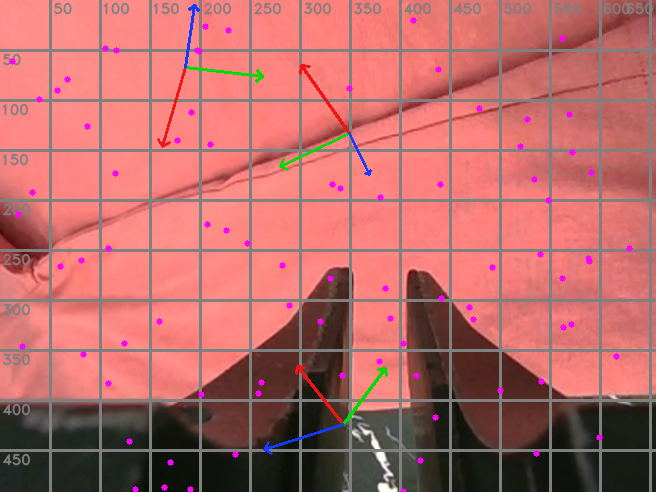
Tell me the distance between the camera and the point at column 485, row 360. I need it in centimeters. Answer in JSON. {"result_cm": 9}
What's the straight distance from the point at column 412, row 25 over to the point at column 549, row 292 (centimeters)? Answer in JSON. {"result_cm": 10}
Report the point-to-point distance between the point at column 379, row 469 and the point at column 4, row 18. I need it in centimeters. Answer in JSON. {"result_cm": 30}
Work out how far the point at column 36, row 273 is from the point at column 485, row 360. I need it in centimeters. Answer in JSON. {"result_cm": 40}
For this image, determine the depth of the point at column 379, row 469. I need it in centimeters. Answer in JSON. {"result_cm": 34}
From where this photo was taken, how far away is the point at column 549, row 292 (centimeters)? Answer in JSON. {"result_cm": 24}
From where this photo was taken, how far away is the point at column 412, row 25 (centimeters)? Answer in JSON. {"result_cm": 23}
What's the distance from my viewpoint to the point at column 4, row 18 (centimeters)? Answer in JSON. {"result_cm": 36}
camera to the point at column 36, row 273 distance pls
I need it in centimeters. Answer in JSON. {"result_cm": 44}
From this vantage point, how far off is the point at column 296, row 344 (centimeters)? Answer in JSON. {"result_cm": 10}
